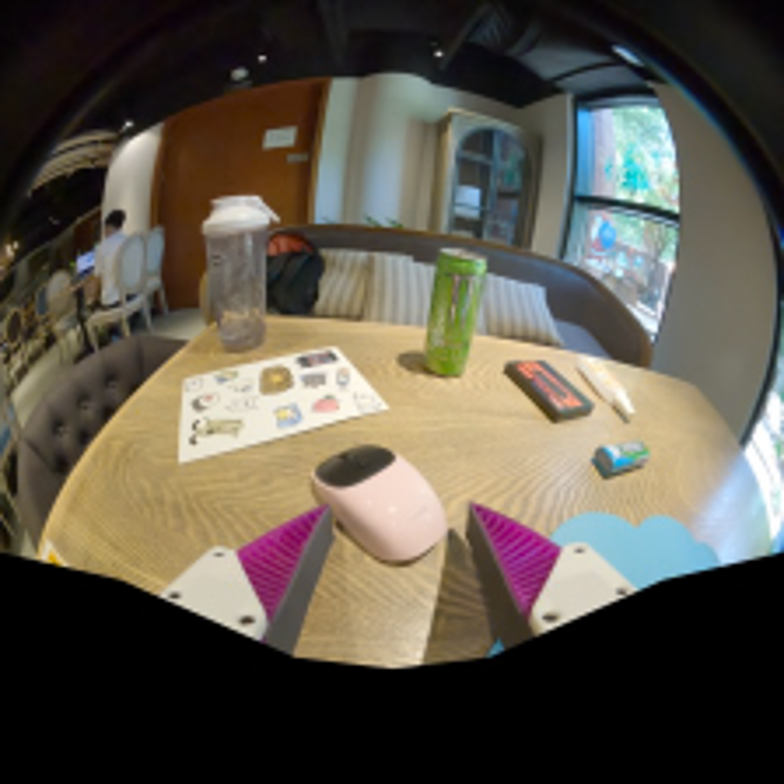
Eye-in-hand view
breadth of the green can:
4.8 centimeters.
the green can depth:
31.9 centimeters.
